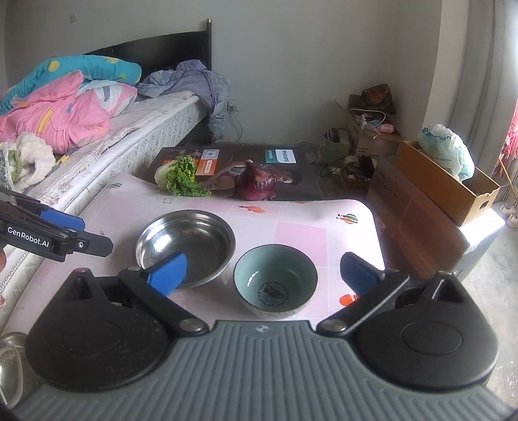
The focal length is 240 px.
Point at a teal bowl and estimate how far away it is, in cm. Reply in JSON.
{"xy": [275, 278], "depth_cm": 36.4}
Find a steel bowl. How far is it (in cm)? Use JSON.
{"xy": [198, 234], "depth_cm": 42.0}
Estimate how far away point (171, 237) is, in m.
0.415
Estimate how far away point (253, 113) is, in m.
1.799
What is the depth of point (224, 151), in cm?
85.8
